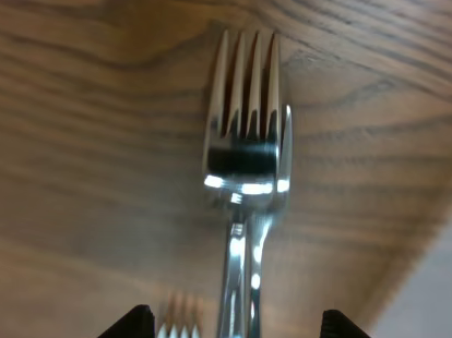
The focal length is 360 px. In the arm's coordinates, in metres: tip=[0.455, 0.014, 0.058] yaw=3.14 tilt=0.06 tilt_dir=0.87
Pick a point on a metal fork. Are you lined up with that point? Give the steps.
Metal fork: pixel (246, 142)
Spot straight below the gripper: (243, 207)
Offset right in the image ≈ 0.001 m
Offset up in the image ≈ 0.032 m
Image right, in the arm's axes = (cos(yaw), sin(yaw)) = (cos(3.14), sin(3.14)) = (-1.000, 0.002)
Image up, in the arm's axes = (-sin(yaw), cos(yaw)) = (-0.002, -1.000)
Move = offset right × image right + offset up × image up = 0.001 × (-1.000, 0.002) + 0.032 × (-0.002, -1.000) = (-0.001, -0.032) m
Target = tip + move = (0.455, 0.014) + (-0.001, -0.032) = (0.454, -0.018) m
Length of the move = √((-0.001)² + (-0.032)²) = 0.032 m
Lined up (within 0.02 m)? 0.032 ≥ 0.02, so no
